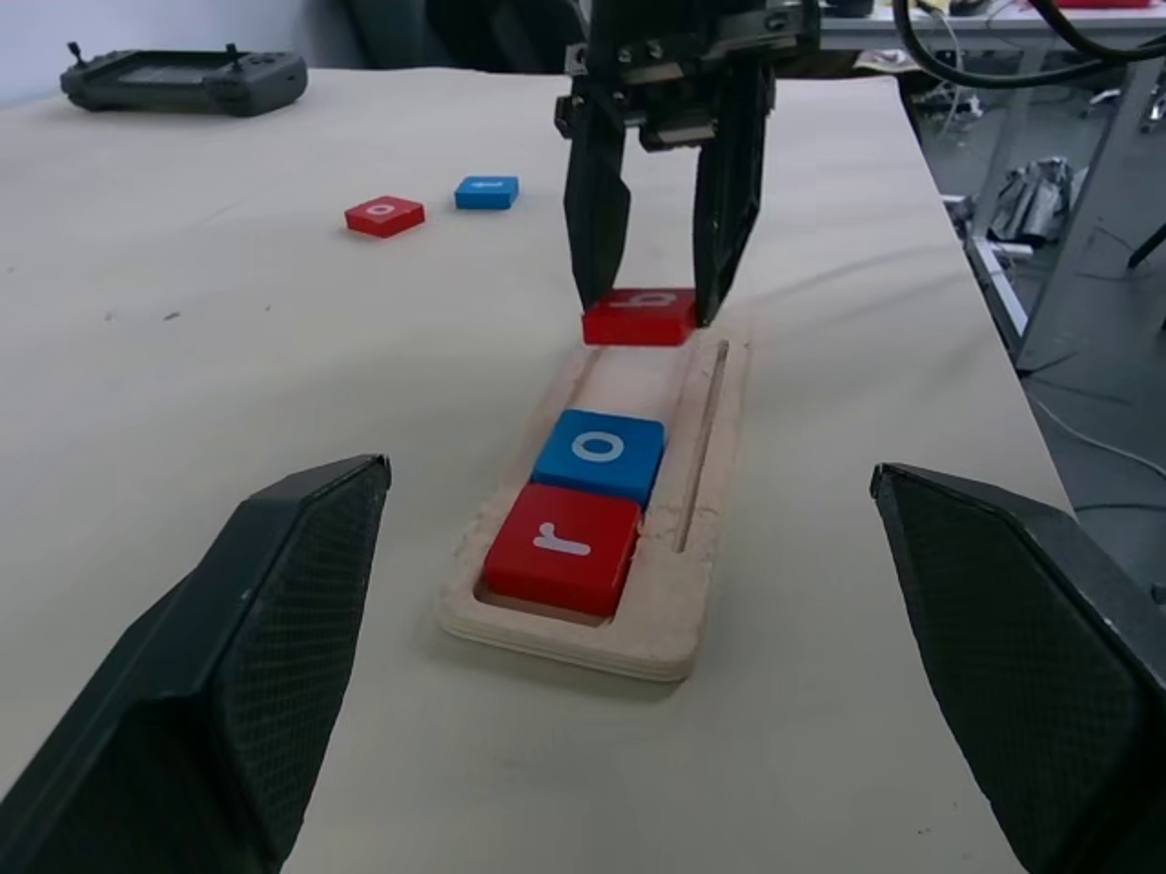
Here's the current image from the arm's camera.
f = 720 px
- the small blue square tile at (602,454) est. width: 2.9 cm
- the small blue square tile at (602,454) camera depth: 18.3 cm
